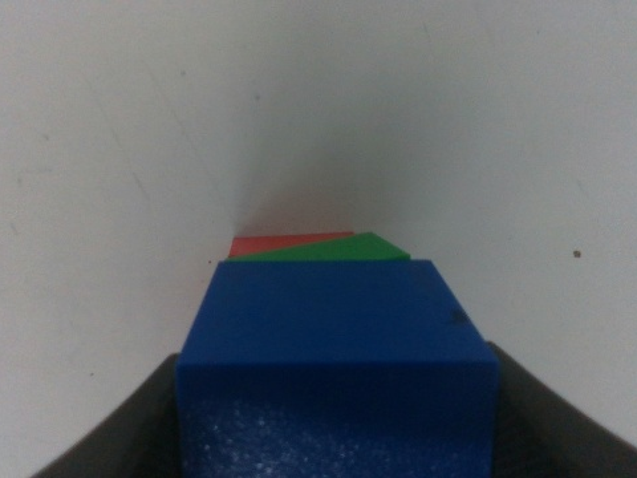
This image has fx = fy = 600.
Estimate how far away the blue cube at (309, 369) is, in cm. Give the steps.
True size ~ 5.5 cm
Edge pixels: (177, 369), (496, 369)
Size in the image = 496 - 177 = 319 px
Distance = focal length * true size / size in the image = 600 * 5.5 / 319 = 10.3 cm
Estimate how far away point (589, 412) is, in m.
0.268
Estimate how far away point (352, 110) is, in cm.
24.0
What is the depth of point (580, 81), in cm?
24.9
